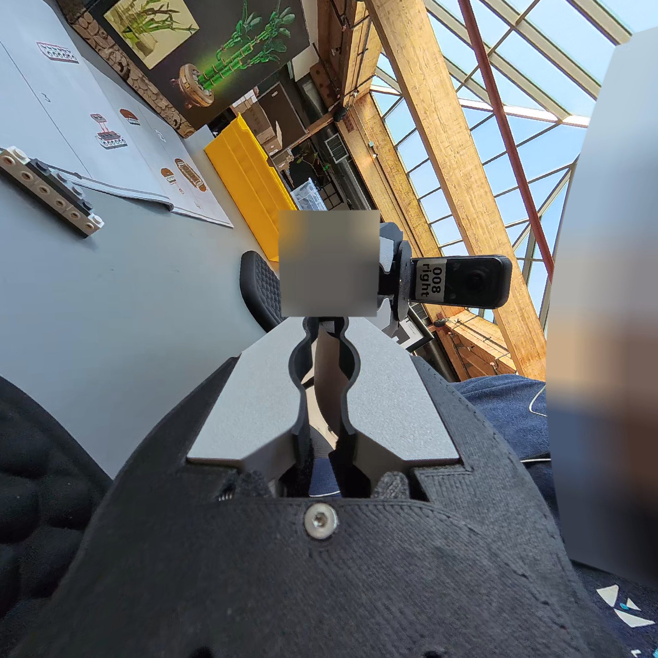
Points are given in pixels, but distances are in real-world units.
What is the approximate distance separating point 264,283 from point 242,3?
0.36 meters

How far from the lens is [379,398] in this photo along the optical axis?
79 millimetres

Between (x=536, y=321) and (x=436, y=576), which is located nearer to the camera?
(x=436, y=576)

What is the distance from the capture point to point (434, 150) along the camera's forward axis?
405.8 centimetres

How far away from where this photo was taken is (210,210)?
42.1 cm

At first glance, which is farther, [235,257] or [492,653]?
[235,257]

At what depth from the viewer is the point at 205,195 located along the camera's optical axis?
0.43 metres

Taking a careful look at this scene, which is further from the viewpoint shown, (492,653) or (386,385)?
(386,385)

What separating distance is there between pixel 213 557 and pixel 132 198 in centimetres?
29.6

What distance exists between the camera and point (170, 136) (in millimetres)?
418

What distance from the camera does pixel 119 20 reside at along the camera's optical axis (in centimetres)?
31.6

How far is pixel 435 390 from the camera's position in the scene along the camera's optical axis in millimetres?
82

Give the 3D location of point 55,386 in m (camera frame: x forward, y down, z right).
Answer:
(0.119, 0.025, -0.118)

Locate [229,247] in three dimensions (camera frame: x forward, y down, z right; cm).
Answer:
(41.4, -12.1, -15.0)

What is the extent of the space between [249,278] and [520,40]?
22.939ft

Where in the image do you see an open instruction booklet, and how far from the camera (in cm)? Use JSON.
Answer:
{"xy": [89, 117], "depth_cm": 23.1}

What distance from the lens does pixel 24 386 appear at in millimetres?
109

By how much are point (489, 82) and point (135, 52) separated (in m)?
5.22
